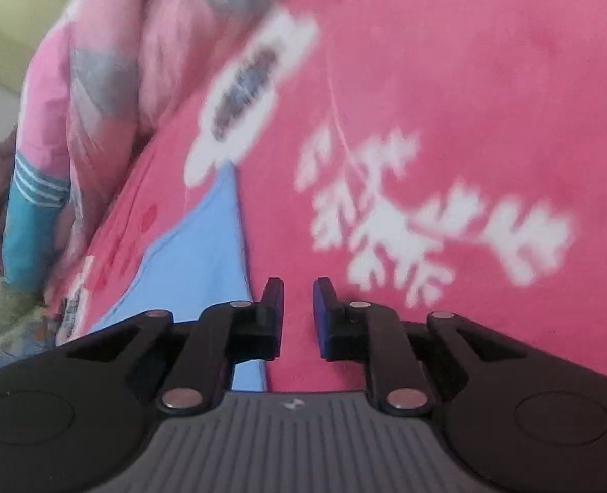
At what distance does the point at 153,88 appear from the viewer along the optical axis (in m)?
0.61

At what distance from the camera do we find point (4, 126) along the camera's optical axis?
162.3 centimetres

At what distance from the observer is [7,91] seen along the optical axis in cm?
175.8

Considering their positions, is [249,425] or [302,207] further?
[302,207]

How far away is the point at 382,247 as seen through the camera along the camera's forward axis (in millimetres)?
157

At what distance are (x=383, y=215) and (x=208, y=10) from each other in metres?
0.47

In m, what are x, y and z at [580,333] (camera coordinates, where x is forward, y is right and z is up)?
(0.086, 0.078, -0.027)

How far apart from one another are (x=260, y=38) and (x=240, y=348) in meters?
0.44

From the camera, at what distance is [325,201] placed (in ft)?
0.65

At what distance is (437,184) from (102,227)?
769 millimetres

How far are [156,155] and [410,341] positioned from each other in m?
0.61

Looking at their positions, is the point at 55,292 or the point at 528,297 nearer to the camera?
the point at 528,297

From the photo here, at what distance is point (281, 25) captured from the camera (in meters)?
0.40

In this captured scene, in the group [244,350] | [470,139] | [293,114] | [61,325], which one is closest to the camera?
[244,350]

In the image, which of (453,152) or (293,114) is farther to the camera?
(293,114)

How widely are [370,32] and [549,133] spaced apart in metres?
0.17

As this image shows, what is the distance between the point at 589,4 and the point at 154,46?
0.67 metres

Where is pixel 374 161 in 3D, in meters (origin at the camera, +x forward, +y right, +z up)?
(0.180, 0.035, 0.041)

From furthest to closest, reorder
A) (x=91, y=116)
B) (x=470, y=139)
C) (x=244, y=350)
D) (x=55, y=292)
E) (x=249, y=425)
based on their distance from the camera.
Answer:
(x=55, y=292) → (x=91, y=116) → (x=470, y=139) → (x=244, y=350) → (x=249, y=425)

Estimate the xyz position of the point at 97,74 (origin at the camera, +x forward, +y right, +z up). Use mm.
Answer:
(597, -393, 317)

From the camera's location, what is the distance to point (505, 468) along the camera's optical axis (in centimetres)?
4.0

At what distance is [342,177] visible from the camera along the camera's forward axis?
194 millimetres

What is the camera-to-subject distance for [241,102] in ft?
1.27
